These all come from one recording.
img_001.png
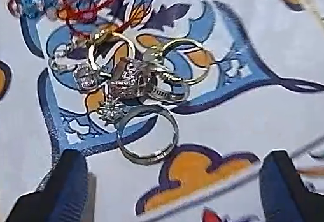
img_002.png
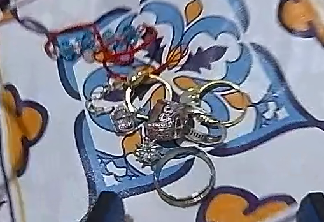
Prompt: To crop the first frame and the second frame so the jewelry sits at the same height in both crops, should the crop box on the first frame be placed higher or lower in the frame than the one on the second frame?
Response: higher

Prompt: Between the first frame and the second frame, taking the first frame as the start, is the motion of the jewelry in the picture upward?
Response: no

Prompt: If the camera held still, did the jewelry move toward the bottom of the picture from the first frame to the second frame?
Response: yes

